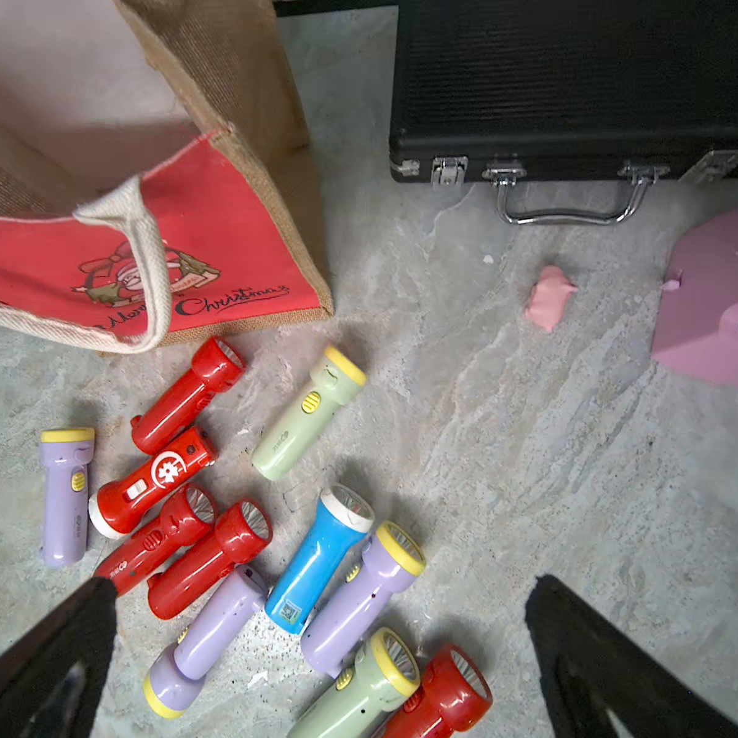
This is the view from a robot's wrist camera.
With pixel x increasing to the right, is the black hard case at <606, 88>'s x-coordinate minus the image centre's x negative or positive? -> Positive.
Which half of the photo could be discarded by mistake without losing the white emblem at <158, 480>, left or right? -> Right.
